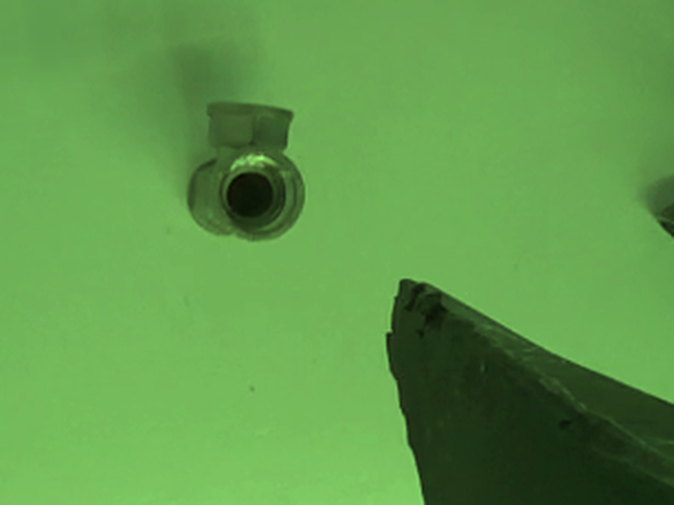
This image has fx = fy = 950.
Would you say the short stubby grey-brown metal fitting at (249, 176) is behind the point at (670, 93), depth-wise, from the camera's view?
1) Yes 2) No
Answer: 2) No
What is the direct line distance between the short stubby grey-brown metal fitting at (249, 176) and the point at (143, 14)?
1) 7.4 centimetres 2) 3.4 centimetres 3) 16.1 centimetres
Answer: 1) 7.4 centimetres
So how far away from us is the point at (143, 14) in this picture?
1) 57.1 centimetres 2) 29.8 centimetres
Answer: 2) 29.8 centimetres
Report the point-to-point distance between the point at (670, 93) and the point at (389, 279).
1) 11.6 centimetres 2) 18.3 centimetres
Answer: 1) 11.6 centimetres
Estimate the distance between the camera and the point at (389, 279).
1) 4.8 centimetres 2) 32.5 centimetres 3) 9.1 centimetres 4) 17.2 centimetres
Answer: 2) 32.5 centimetres
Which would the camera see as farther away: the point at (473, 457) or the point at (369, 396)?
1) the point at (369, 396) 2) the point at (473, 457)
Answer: 1) the point at (369, 396)
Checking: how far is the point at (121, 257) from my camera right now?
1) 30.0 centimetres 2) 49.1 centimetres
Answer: 1) 30.0 centimetres
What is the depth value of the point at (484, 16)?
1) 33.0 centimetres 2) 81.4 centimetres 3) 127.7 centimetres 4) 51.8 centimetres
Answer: 1) 33.0 centimetres
